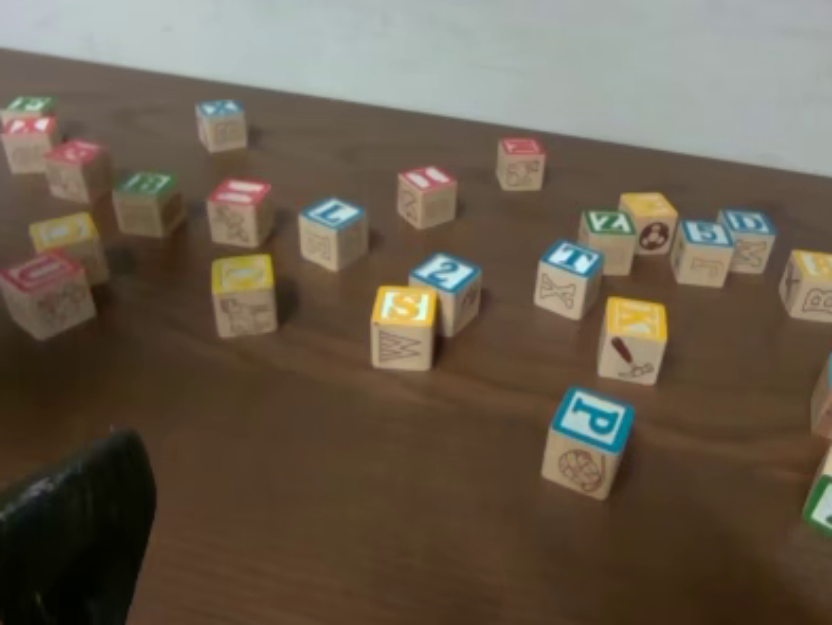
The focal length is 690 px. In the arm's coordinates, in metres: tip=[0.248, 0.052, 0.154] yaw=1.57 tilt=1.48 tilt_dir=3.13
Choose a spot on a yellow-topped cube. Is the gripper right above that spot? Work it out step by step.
Yellow-topped cube: pixel (634, 342)
Where the gripper would land: below the image
Gap right in the image ≈ 0.076 m
Gap up in the image ≈ 0.207 m
Image right, in the arm's axes = (cos(yaw), sin(yaw)) = (cos(1.57), sin(1.57)) = (0.001, 1.000)
Image up, in the arm's axes = (-sin(yaw), cos(yaw)) = (-1.000, 0.001)
Move = gap right × image right + gap up × image up = 0.076 × (0.001, 1.000) + 0.207 × (-1.000, 0.001) = (-0.207, 0.076) m
Goal = tip + move = (0.248, 0.052) + (-0.207, 0.076) = (0.041, 0.128) m
Length of the move = √((-0.207)² + 0.076²) = 0.221 m
Lined up (within 0.02 m)? 0.221 ≥ 0.02, so no
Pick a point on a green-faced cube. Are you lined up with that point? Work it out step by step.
Green-faced cube: pixel (149, 200)
Where the gripper would land: below the image
Gap right in the image ≈ -0.204 m
Gap up in the image ≈ 0.307 m
Image right, in the arm's axes = (cos(yaw), sin(yaw)) = (cos(1.57), sin(1.57)) = (0.001, 1.000)
Image up, in the arm's axes = (-sin(yaw), cos(yaw)) = (-1.000, 0.001)
Move = gap right × image right + gap up × image up = -0.204 × (0.001, 1.000) + 0.307 × (-1.000, 0.001) = (-0.307, -0.204) m
Goal = tip + move = (0.248, 0.052) + (-0.307, -0.204) = (-0.059, -0.152) m
Length of the move = √((-0.307)² + (-0.204)²) = 0.369 m
Lined up (within 0.02 m)? 0.369 ≥ 0.02, so no
